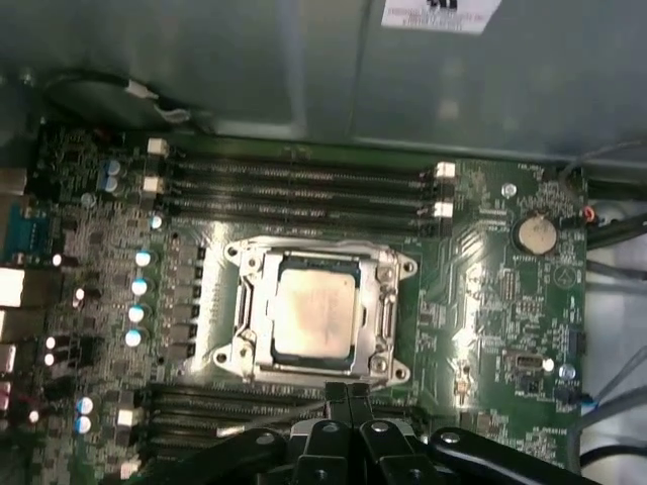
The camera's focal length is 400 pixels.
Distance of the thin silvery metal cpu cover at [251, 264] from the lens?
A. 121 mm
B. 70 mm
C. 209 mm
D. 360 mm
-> C.
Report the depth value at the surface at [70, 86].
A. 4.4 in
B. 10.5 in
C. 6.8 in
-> C.
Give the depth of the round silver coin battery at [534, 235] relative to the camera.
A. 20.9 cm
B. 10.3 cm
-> A.
